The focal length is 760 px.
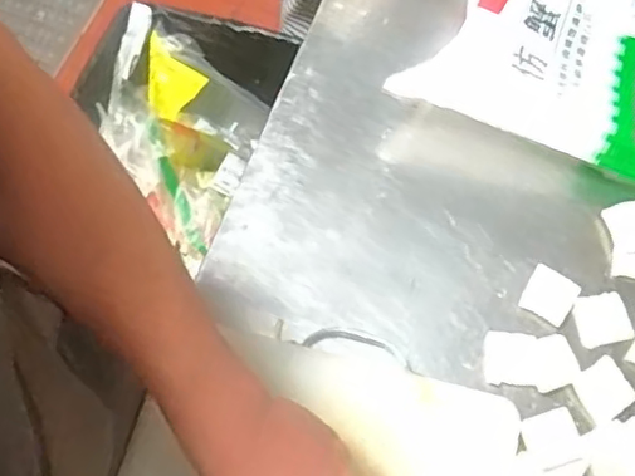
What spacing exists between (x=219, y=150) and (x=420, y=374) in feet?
2.29

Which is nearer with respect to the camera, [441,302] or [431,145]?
[441,302]

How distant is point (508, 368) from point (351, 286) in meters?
0.15

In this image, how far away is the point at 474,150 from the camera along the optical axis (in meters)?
0.76

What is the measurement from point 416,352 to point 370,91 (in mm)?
271

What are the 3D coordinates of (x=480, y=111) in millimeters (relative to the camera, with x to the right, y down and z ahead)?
(151, -117, 694)

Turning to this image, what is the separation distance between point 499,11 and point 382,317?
302mm

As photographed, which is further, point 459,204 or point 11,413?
point 459,204

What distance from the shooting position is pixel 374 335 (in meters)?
0.66

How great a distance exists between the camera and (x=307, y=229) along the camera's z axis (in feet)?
2.32

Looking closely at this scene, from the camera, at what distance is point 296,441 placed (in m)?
0.47

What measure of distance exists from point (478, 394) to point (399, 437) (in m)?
0.08

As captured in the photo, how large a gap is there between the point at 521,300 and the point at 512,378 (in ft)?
0.24

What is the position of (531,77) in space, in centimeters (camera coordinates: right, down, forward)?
(19.8, -14.9, 69.1)

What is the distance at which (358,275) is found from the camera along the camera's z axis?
0.69 metres

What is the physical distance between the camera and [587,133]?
0.69 m

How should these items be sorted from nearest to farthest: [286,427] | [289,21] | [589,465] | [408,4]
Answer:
[286,427], [589,465], [408,4], [289,21]

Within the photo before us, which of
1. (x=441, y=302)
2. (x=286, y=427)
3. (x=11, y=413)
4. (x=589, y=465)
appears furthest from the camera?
(x=441, y=302)

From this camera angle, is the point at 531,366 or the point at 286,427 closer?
the point at 286,427

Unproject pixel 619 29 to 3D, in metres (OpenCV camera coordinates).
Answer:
(0.295, -0.204, 0.727)

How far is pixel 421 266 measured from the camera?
69.5 centimetres

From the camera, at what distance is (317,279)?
684mm

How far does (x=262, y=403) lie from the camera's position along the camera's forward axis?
0.47 metres
